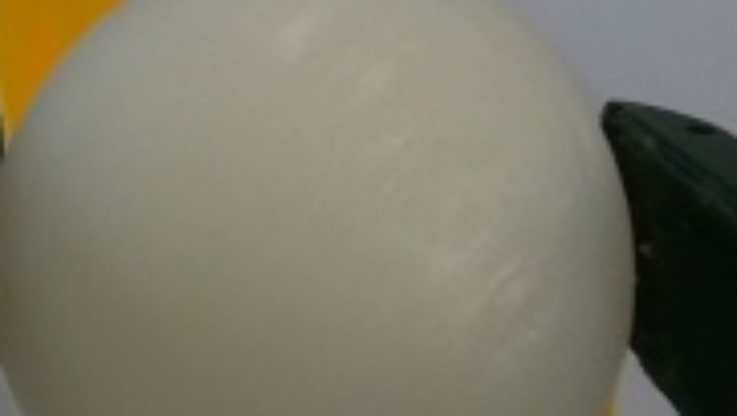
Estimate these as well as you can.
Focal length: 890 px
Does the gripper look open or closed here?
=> Open, around a rounded object
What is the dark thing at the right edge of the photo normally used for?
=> It looks like a gripper finger, which is normally used for grasping and holding things.
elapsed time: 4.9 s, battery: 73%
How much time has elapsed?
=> The elapsed time is 4.9 s.
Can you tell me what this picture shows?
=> A close-up of a smooth, rounded, off-white object with a dark gripper finger against its right side, and patches of yellow-orange and pale grey behind it.
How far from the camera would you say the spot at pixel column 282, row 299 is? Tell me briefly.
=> Roughly 2.9 in from the viewpoint.
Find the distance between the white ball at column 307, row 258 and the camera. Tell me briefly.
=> 2.9 in.
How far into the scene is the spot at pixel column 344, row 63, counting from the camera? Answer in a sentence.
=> That's 3.1 in.
